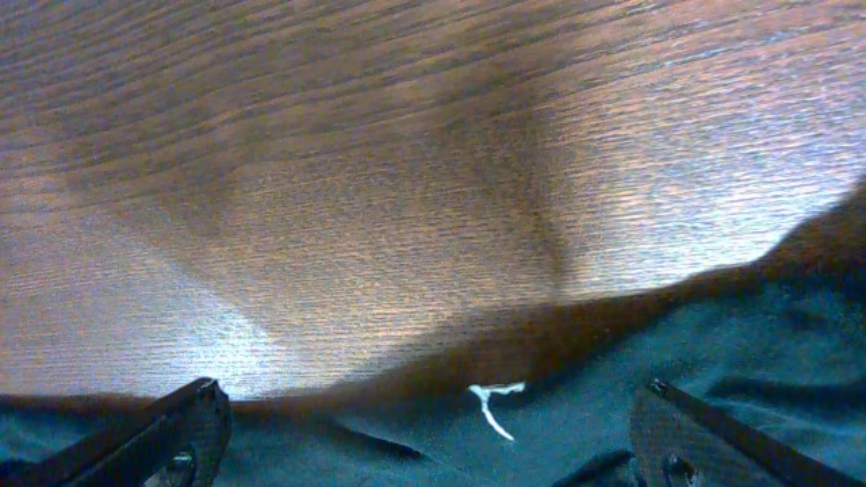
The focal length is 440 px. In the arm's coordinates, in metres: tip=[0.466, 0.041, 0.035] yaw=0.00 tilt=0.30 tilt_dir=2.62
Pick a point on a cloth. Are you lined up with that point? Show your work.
Cloth: pixel (759, 351)
Where the gripper would land: (465, 319)
Error right in the image ≈ 0.074 m
Error up in the image ≈ 0.005 m, after correcting for the viewing angle (in raw pixels, the point is below the landing spot)
Image right, in the arm's axes = (cos(yaw), sin(yaw)) = (cos(0.00), sin(0.00)) = (1.000, 0.000)
Image up, in the arm's axes = (-sin(yaw), cos(yaw)) = (0.000, 1.000)
Move = error right × image right + error up × image up = 0.074 × (1.000, 0.000) + 0.005 × (0.000, 1.000) = (0.074, 0.005) m
New position = tip + move = (0.466, 0.041) + (0.074, 0.005) = (0.540, 0.046) m
Length of the move = √(0.074² + 0.005²) = 0.074 m
Lined up (within 0.02 m)? 0.074 ≥ 0.02, so no
